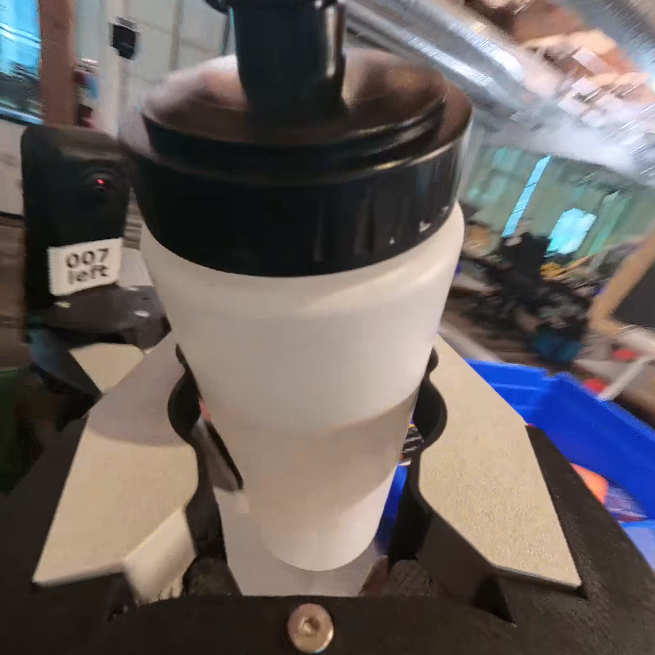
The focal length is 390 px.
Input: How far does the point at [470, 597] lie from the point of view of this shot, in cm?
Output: 6.2 cm
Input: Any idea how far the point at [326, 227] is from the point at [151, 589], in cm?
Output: 6.8 cm
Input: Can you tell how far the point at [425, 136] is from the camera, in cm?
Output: 7.0 cm
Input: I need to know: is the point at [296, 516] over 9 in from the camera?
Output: no
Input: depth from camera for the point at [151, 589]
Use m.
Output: 0.060 m
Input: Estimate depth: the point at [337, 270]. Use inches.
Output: 2.8 in
